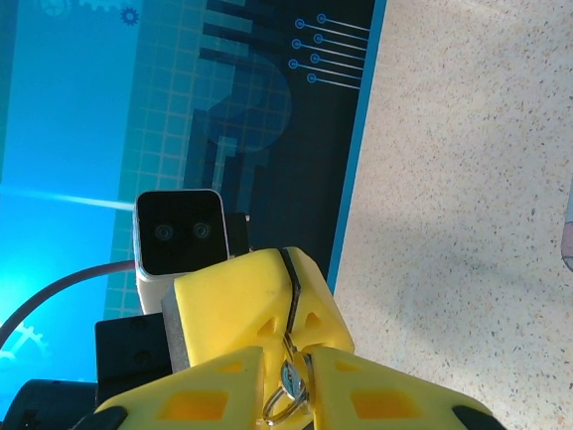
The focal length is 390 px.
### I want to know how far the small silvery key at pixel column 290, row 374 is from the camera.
approximately 105 millimetres

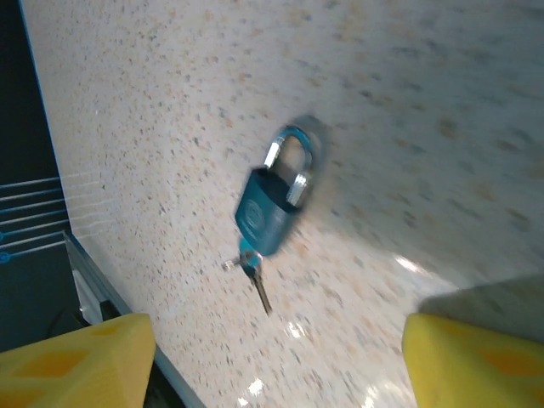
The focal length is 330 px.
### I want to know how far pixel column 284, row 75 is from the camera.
approximately 108 millimetres

